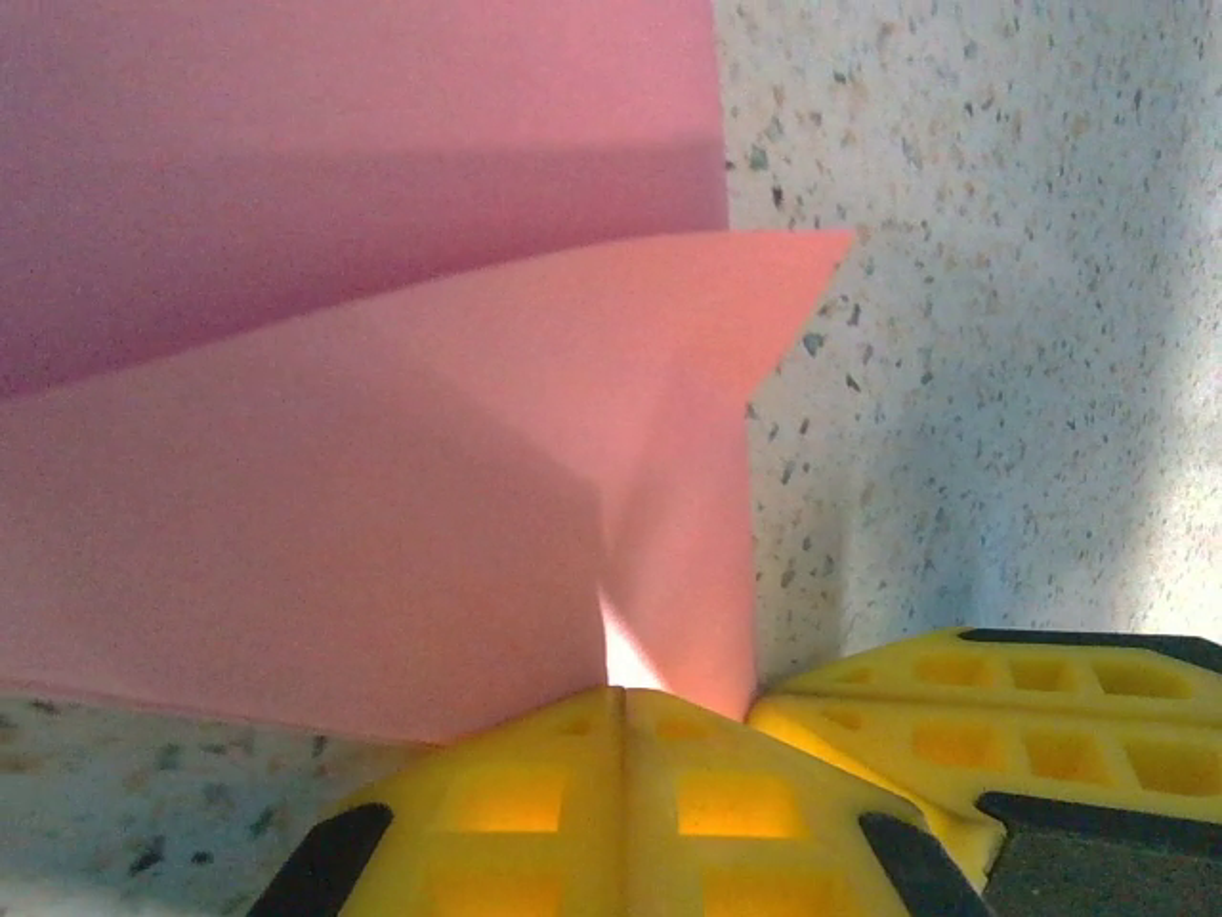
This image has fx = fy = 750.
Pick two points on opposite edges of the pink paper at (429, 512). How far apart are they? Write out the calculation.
Physical size ~ 4.6 cm
Edge pixels: (410, 287), (448, 738)
Size in the image = sqrt((448 - 410)**2 + (738 - 287)**2) = 453 px
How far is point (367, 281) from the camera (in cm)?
6.2
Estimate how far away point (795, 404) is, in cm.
10.4
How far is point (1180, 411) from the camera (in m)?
0.21
